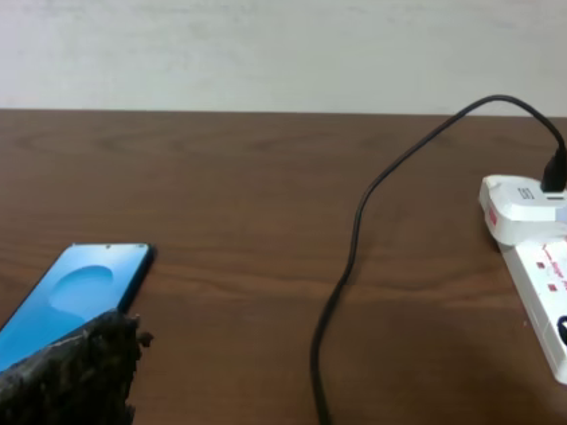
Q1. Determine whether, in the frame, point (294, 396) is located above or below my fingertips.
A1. below

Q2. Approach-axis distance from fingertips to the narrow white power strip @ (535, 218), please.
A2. approximately 208 mm

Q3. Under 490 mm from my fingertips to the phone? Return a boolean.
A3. true

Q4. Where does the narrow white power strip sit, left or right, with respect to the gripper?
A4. right

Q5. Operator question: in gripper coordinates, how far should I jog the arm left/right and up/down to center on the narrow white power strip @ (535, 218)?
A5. 145 mm to the right / 86 mm down

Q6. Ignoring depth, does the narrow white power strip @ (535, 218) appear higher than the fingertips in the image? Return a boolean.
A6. true

